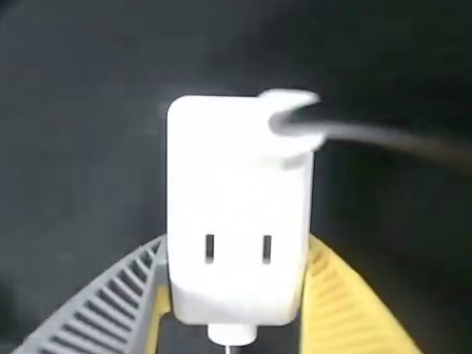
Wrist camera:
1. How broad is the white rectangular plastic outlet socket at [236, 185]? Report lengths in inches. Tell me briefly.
roughly 1.3 in
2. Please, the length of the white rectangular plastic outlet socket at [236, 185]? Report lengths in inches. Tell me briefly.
Maybe 2.1 in.
